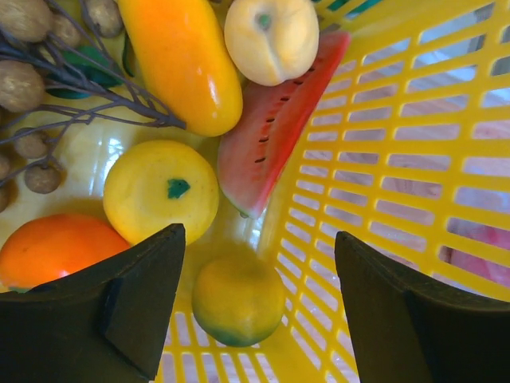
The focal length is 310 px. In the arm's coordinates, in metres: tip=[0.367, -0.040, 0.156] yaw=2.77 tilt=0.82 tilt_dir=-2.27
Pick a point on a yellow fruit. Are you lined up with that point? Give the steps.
Yellow fruit: at (160, 185)
Spot straight below the gripper: (222, 206)
Offset right in the picture ≈ -0.044 m
Offset up in the picture ≈ 0.017 m
Picture right, in the arm's axes = (cos(yaw), sin(yaw)) = (cos(2.77), sin(2.77)) = (-0.932, 0.363)
Picture up, in the arm's axes = (-sin(yaw), cos(yaw)) = (-0.363, -0.932)
Move = offset right * picture right + offset up * picture up = -0.044 * (-0.932, 0.363) + 0.017 * (-0.363, -0.932) = (0.035, -0.032) m
Goal = tip + move = (0.367, -0.040) + (0.035, -0.032) = (0.402, -0.072) m
Distance to move = sqrt(0.035^2 + (-0.032)^2) = 0.047 m
Lined up (within 0.02 m)? 0.047 >= 0.02, so no
